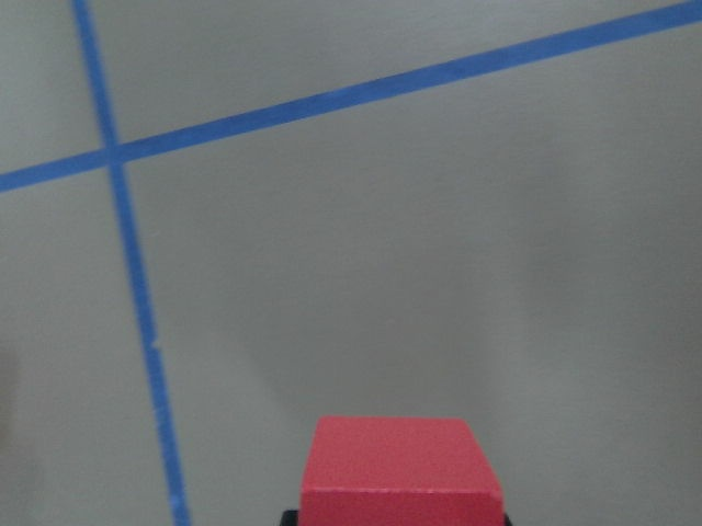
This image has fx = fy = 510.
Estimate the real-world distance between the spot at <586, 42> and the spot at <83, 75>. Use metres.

0.258

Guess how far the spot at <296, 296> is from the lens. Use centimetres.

25.8

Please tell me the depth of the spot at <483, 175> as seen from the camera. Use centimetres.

24.1

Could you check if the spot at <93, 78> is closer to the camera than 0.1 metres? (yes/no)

no

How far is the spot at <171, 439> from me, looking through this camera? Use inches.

10.6

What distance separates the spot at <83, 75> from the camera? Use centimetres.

27.5

